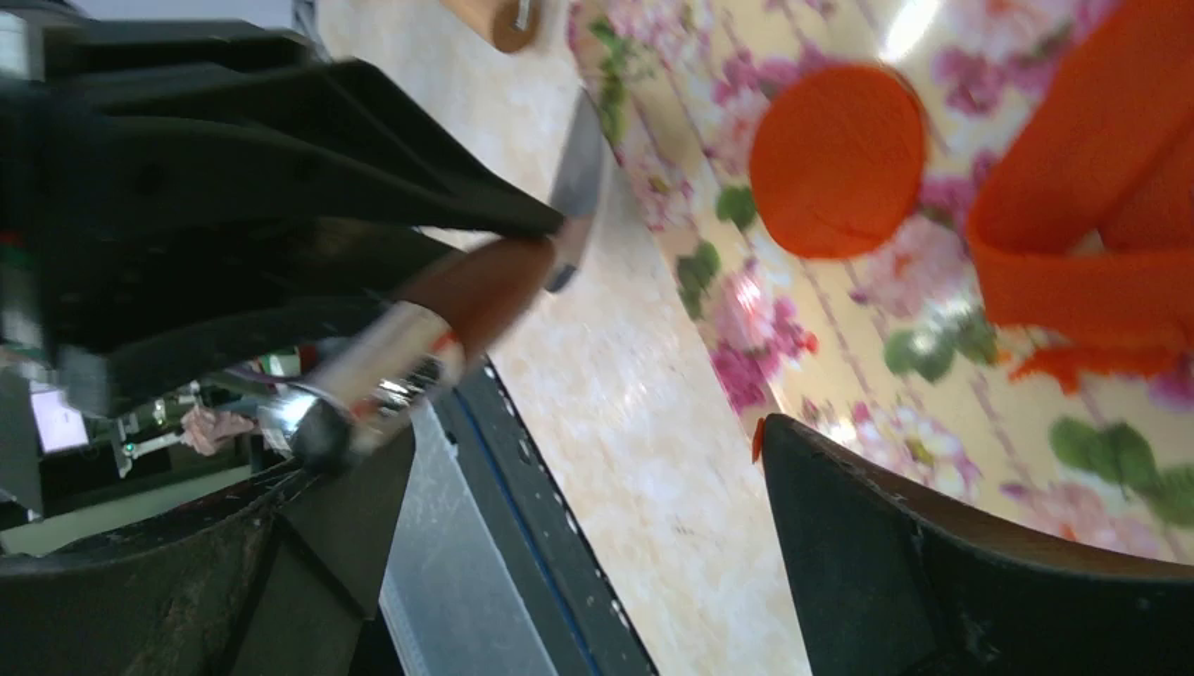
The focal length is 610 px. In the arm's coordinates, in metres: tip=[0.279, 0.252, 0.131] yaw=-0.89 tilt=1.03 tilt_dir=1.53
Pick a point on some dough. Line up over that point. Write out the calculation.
Dough: at (1082, 293)
Where the gripper would land: (833, 348)
Offset right in the picture ≈ 0.072 m
Offset up in the picture ≈ 0.033 m
Picture right, in the arm's axes = (cos(yaw), sin(yaw)) = (cos(-0.89), sin(-0.89)) = (0.629, -0.777)
Picture up, in the arm's axes = (-sin(yaw), cos(yaw)) = (0.777, 0.629)
Move = offset right · picture right + offset up · picture up = 0.072 · (0.629, -0.777) + 0.033 · (0.777, 0.629) = (0.071, -0.035) m
Target = tip + move = (0.279, 0.252) + (0.071, -0.035) = (0.350, 0.217) m
Length of the move = √(0.071² + (-0.035)²) = 0.079 m
Lined up to begin with (within 0.02 m)? 0.079 ≥ 0.02, so no
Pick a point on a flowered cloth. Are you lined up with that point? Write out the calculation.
Flowered cloth: at (845, 352)
Where the gripper would land: (833, 348)
Offset right in the picture ≈ 0.004 m
Offset up in the picture ≈ -0.001 m
Picture right, in the arm's axes = (cos(yaw), sin(yaw)) = (cos(-0.89), sin(-0.89)) = (0.629, -0.777)
Picture up, in the arm's axes = (-sin(yaw), cos(yaw)) = (0.777, 0.629)
Move = offset right · picture right + offset up · picture up = 0.004 · (0.629, -0.777) + (-0.001) · (0.777, 0.629) = (0.002, -0.004) m
Target = tip + move = (0.279, 0.252) + (0.002, -0.004) = (0.281, 0.248) m
Length of the move = √(0.002² + (-0.004)²) = 0.004 m
Lined up (within 0.02 m)? 0.004 < 0.02, so yes
